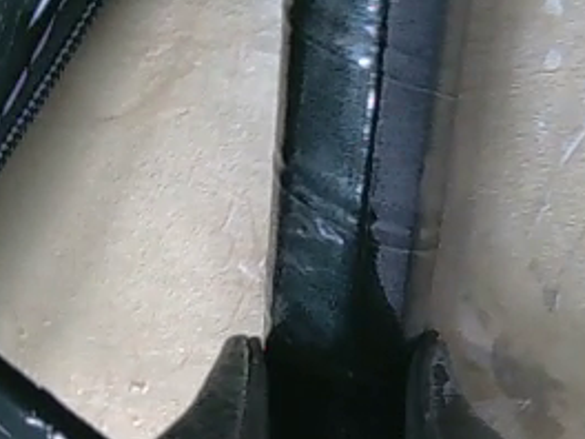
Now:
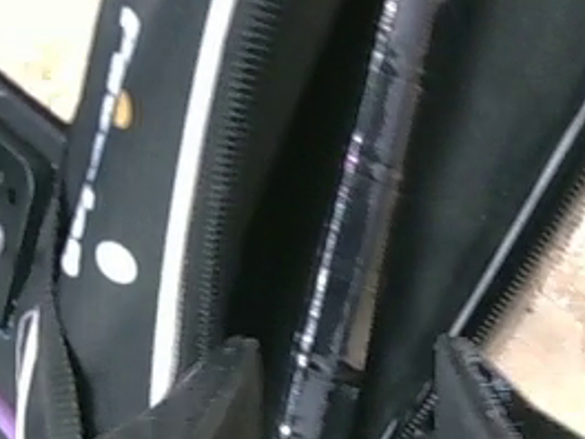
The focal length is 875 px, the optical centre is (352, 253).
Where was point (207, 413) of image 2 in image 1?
on the gripper
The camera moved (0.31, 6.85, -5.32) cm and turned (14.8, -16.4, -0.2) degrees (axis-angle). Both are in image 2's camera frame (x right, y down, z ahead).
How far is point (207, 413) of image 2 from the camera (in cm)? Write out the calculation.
In image 1: it moves with the camera, so can't triangulate
Depth ≈ 10.7 cm
